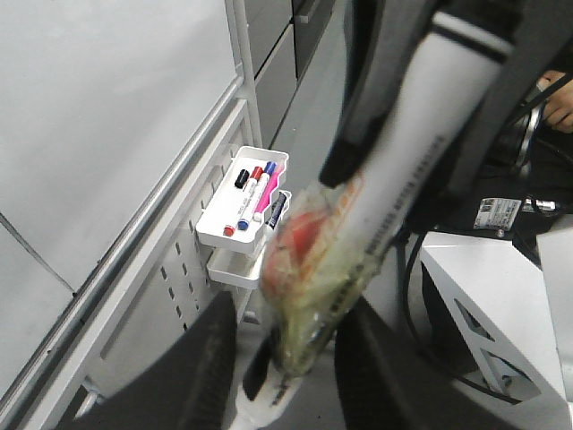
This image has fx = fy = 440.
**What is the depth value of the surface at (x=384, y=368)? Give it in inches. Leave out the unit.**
3.3

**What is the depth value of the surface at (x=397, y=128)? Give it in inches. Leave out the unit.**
3.5

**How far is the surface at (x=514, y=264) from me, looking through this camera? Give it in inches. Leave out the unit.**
19.4

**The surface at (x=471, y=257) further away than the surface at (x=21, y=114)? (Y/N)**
Y

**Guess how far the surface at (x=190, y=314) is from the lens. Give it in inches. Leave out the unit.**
25.0

